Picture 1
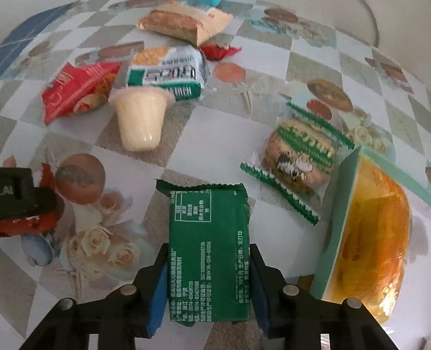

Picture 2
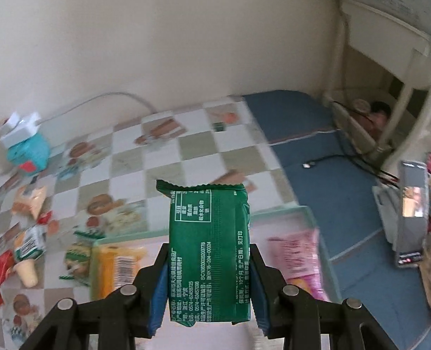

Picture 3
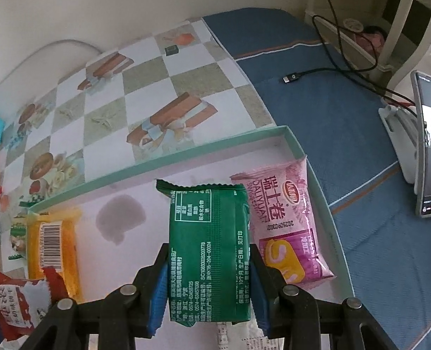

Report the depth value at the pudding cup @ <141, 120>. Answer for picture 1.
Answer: 0.133 m
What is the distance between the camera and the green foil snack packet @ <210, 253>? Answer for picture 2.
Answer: 0.096 m
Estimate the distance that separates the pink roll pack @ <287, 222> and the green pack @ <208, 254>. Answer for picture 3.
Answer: 0.068 m
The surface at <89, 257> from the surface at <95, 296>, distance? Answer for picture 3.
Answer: 0.041 m
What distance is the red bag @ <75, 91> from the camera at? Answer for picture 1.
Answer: 0.125 m
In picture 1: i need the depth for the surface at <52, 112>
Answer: 0.118 m
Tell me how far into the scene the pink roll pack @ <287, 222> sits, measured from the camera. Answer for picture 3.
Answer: 0.141 m
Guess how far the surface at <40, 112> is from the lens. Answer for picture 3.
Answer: 0.285 m
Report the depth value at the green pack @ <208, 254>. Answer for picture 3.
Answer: 0.098 m
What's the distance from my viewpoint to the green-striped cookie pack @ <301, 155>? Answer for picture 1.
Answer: 0.135 m
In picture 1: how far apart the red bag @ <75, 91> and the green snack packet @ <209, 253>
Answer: 0.143 m
